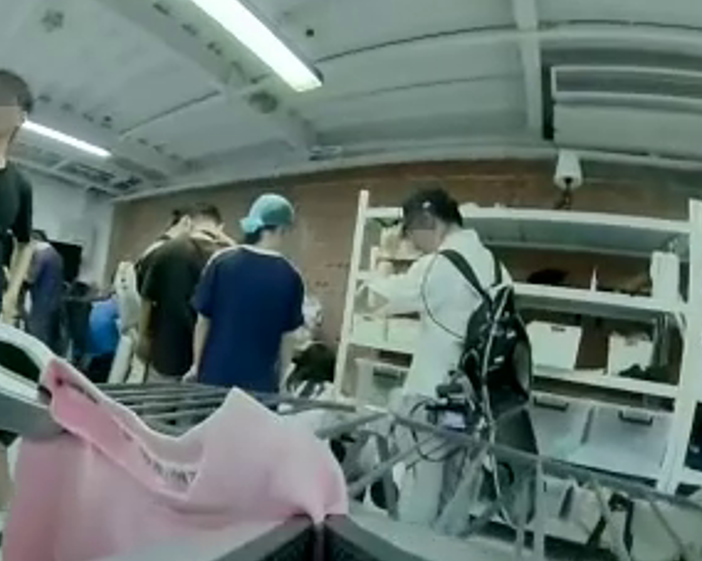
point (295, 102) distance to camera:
3.1 m
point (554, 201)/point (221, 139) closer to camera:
point (554, 201)
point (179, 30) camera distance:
2.1 m
